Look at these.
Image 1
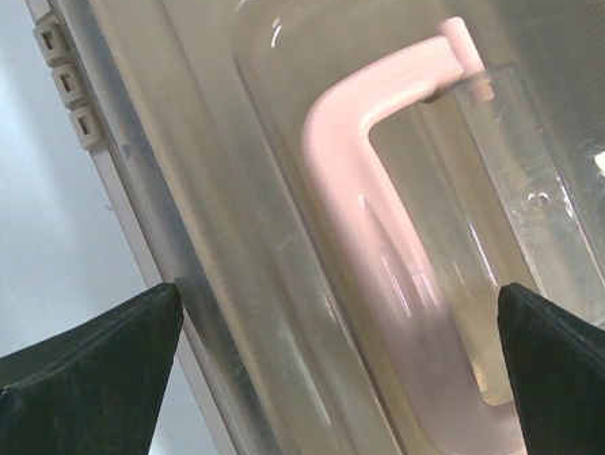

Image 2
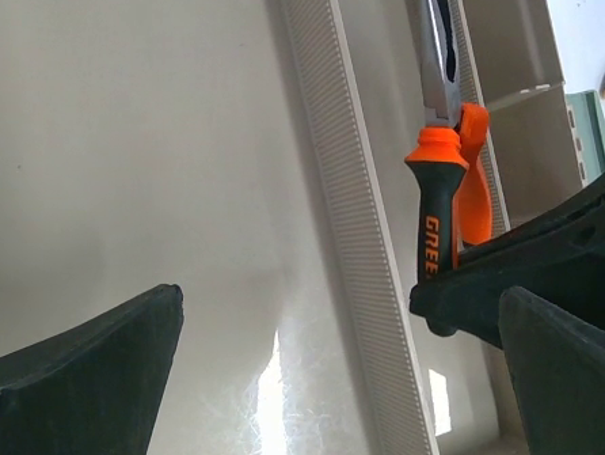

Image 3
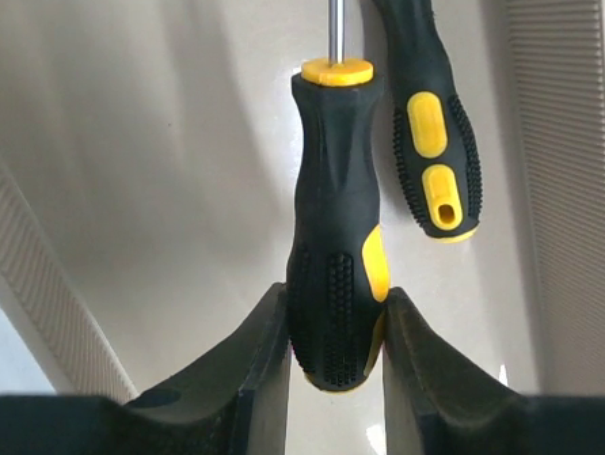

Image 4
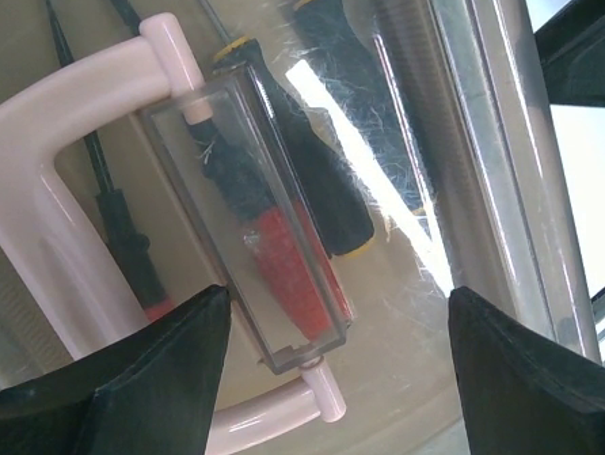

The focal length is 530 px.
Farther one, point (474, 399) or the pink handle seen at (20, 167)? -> The pink handle seen at (20, 167) sits farther back.
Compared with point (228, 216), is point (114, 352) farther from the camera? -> no
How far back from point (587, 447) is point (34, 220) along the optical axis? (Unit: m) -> By about 0.096 meters.
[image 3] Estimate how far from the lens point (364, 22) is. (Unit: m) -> Depth: 0.159 meters.
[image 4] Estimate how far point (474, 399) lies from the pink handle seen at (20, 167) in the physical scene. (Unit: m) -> Somewhere around 0.133 meters.
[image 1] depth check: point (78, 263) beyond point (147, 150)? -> yes
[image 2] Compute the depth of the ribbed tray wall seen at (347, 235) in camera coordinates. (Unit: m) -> The camera is 0.224 meters from the ribbed tray wall seen at (347, 235).
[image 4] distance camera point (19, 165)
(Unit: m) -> Maybe 0.150 meters.
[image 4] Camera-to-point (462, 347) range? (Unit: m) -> 0.127 meters.
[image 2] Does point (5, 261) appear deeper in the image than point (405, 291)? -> no
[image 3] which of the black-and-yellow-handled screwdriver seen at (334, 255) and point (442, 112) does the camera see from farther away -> It would be point (442, 112).
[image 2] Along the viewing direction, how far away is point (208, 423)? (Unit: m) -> Roughly 0.212 meters from the viewpoint.
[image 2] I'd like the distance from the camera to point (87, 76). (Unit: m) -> Roughly 0.204 meters.
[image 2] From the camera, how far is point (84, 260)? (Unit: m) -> Maybe 0.200 meters.
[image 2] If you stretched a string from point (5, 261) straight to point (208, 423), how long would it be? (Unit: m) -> Just about 0.095 meters.
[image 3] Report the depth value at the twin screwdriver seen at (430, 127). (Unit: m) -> The depth is 0.155 meters.
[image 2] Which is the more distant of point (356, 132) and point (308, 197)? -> Point (308, 197).
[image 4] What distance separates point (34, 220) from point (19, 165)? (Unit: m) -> My estimate is 0.016 meters.
